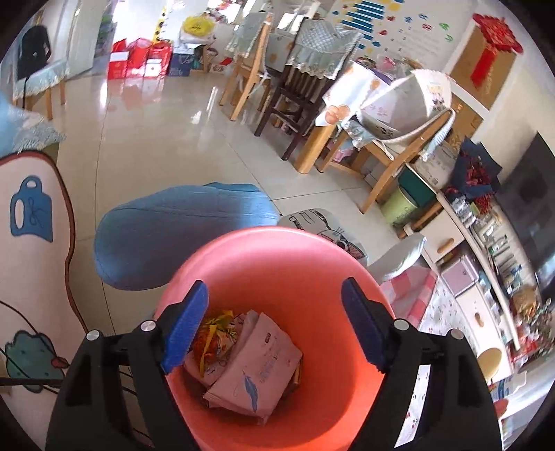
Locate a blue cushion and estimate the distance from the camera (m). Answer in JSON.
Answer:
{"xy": [180, 232], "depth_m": 0.216}

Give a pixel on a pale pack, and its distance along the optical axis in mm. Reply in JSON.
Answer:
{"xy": [258, 364], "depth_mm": 226}

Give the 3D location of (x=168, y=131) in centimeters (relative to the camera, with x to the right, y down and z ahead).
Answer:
(-67.6, -60.6, 113.9)

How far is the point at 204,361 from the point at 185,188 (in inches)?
7.95

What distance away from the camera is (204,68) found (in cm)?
230.8

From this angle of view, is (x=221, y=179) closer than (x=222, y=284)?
No

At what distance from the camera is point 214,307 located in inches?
8.80

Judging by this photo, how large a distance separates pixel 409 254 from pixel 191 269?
14.67 inches

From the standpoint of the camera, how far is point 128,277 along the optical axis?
0.202 metres

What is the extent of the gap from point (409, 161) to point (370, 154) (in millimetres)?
403

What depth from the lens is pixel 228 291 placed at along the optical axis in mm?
210

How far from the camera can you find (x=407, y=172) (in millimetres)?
1248

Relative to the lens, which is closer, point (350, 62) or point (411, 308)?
point (411, 308)

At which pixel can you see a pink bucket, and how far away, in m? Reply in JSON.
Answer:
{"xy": [278, 257], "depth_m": 0.203}

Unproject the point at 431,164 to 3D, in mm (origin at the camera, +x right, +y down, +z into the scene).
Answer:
(1095, -435, 1138)

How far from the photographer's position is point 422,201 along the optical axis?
1.195 metres

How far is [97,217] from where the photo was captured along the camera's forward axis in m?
0.609

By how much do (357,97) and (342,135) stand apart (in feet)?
1.088

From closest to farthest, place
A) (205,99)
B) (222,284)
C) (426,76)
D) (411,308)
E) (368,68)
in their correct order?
(222,284) → (411,308) → (426,76) → (368,68) → (205,99)

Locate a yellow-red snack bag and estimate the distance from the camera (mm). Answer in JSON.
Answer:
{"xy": [217, 333], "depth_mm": 224}

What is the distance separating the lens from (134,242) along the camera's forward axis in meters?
0.190
